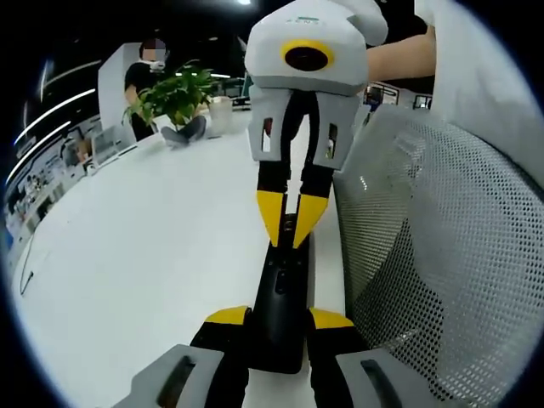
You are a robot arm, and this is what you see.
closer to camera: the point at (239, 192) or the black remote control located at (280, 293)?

black remote control located at (280, 293)

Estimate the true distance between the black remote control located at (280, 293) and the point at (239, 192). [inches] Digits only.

7.2

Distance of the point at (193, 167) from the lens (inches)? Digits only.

13.7

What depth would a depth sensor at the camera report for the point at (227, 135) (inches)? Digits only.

22.1

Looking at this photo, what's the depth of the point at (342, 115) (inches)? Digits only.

4.3

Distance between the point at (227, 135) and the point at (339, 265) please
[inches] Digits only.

22.9

